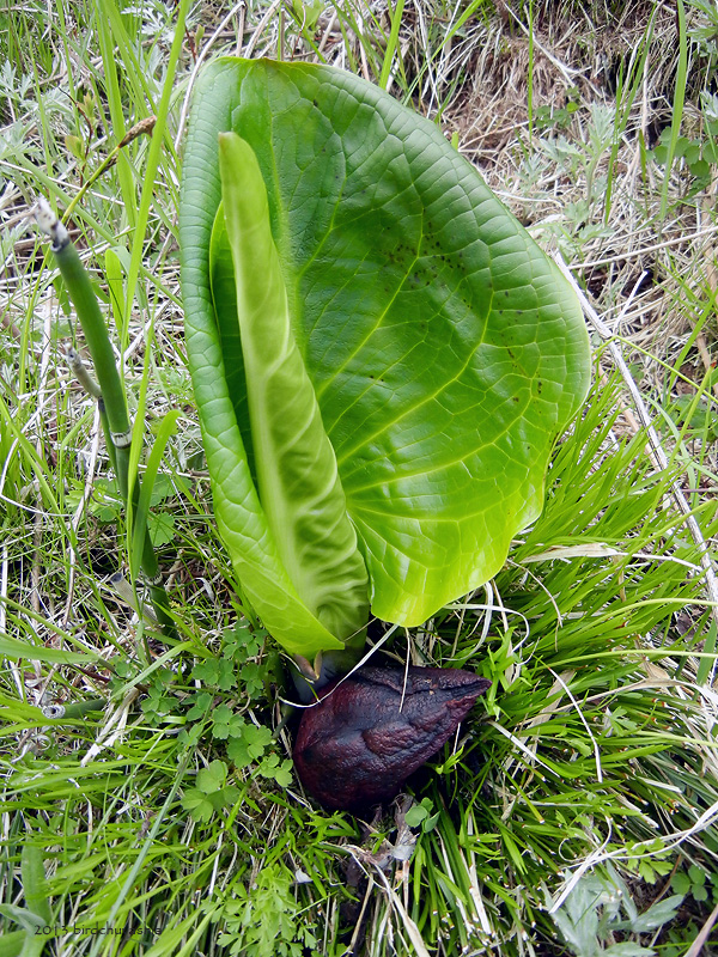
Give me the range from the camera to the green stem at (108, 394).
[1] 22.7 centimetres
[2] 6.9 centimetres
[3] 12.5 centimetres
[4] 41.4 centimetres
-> 4
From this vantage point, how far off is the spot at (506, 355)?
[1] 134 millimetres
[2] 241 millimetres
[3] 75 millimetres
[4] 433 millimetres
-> 4
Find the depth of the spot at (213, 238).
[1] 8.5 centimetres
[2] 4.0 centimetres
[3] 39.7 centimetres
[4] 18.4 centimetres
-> 3
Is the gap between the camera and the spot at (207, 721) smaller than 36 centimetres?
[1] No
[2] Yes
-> 1
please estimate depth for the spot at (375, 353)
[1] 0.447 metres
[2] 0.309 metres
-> 1
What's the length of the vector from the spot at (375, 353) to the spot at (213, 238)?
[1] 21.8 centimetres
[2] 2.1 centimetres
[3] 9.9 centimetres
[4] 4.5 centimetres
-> 3
